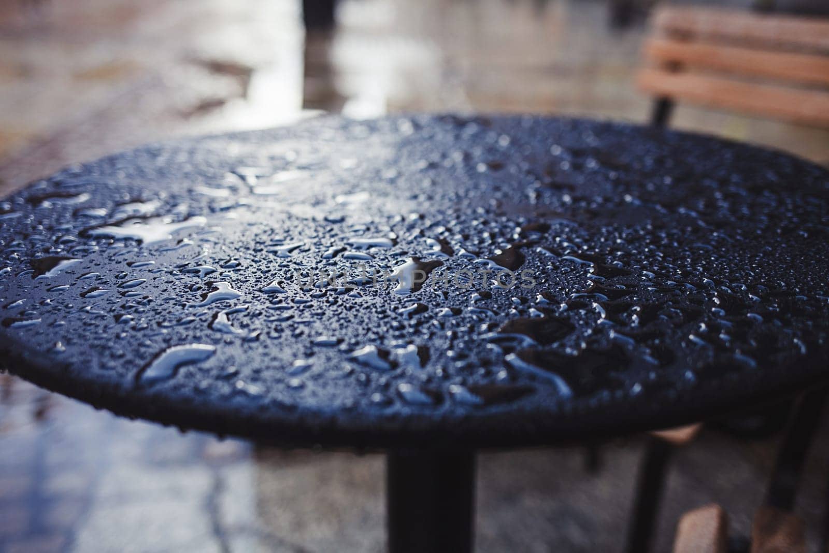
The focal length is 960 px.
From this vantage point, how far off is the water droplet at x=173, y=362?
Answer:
61 centimetres
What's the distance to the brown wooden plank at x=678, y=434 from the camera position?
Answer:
102 centimetres
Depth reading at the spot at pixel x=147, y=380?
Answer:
60 centimetres
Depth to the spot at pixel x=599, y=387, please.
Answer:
60 centimetres
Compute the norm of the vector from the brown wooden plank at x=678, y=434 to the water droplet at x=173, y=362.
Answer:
61 centimetres
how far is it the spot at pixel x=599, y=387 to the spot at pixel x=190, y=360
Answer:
26 centimetres
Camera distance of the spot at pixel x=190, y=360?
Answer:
61 centimetres
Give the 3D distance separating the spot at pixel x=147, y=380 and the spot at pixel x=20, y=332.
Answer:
10 centimetres
